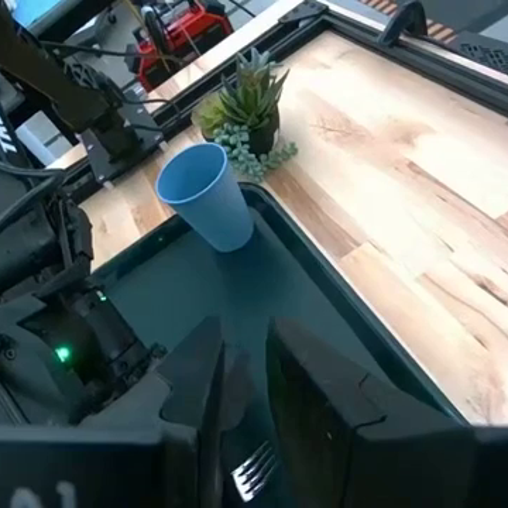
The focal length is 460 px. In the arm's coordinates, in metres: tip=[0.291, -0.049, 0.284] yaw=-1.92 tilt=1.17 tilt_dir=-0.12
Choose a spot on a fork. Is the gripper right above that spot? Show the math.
Fork: pixel (250, 474)
Spot straight below the gripper: below the image
Error right in the image ~ -0.113 m
Error up in the image ~ 0.063 m
Image right, in the arm's axes = (cos(yaw), sin(yaw)) = (cos(-1.92), sin(-1.92)) = (-0.342, -0.940)
Image up, in the arm's axes = (-sin(yaw), cos(yaw)) = (0.940, -0.342)
Move = error right * image right + error up * image up = -0.113 * (-0.342, -0.940) + 0.063 * (0.940, -0.342) = (0.098, 0.085) m
Target = tip + move = (0.291, -0.049) + (0.098, 0.085) = (0.389, 0.036) m
Distance to move = sqrt(0.098**2 + 0.085**2) = 0.130 m
Lined up (within 0.02 m)? 0.130 >= 0.02, so no
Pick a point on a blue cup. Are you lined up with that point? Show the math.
Blue cup: pixel (222, 210)
Spot straight below the gripper: below the image
Error right in the image ~ -0.093 m
Error up in the image ~ 0.297 m
Image right, in the arm's axes = (cos(yaw), sin(yaw)) = (cos(-1.92), sin(-1.92)) = (-0.342, -0.940)
Image up, in the arm's axes = (-sin(yaw), cos(yaw)) = (0.940, -0.342)
Move = error right * image right + error up * image up = -0.093 * (-0.342, -0.940) + 0.297 * (0.940, -0.342) = (0.311, -0.014) m
Target = tip + move = (0.291, -0.049) + (0.311, -0.014) = (0.602, -0.063) m
Distance to move = sqrt(0.311**2 + (-0.014)**2) = 0.311 m
Lined up (within 0.02 m)? 0.311 >= 0.02, so no
